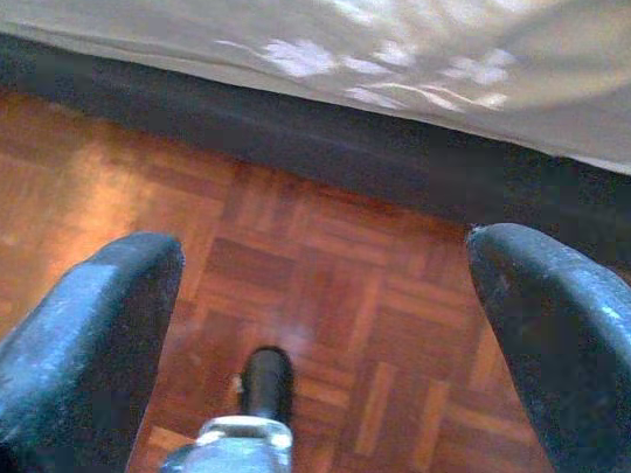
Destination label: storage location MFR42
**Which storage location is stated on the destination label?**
MFR42

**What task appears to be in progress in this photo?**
The gripper appears to be open and positioned above the floor beside a fabric-covered item, but no specific task is evident.

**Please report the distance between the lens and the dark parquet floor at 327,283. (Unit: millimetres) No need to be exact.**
The camera sees the dark parquet floor at 327,283 at a depth of 693 millimetres.

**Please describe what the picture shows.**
The picture shows two dark gripper fingers and a black-tipped object with a light-coloured part at the bottom edge, above a reddish-brown parquet floor, with a dark band and pale fabric bearing a white floral pattern at the top.

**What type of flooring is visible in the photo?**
Reddish-brown wooden parquet

